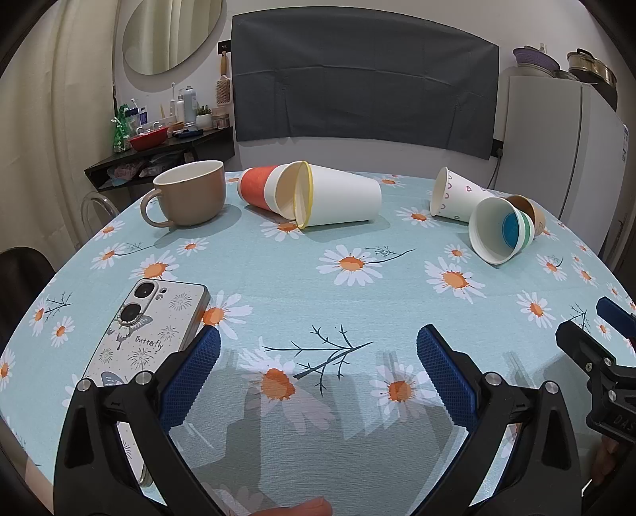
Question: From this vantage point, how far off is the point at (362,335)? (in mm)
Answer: It's 162 mm away.

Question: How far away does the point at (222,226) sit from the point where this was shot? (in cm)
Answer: About 28.7 cm from the camera.

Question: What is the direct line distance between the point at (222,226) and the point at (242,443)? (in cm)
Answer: About 24.6 cm, straight-line.

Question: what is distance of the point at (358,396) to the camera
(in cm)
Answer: It's about 12.5 cm away.

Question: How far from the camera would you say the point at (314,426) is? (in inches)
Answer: I'd say 4.3 in.

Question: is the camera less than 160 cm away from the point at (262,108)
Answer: Yes

